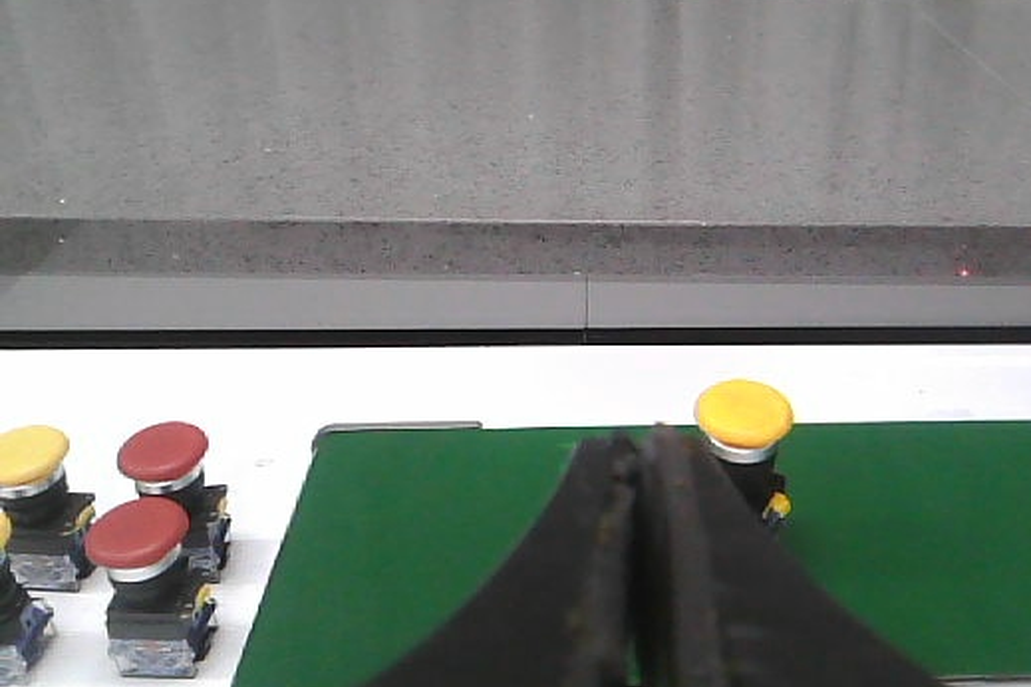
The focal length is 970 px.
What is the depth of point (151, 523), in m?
0.406
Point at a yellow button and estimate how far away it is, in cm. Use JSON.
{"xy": [743, 412], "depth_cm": 37.1}
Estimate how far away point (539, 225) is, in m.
0.613
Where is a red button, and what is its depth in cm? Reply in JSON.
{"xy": [169, 449], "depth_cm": 44.7}
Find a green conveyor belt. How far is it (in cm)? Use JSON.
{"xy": [1018, 549], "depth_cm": 41.2}
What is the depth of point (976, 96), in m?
0.858
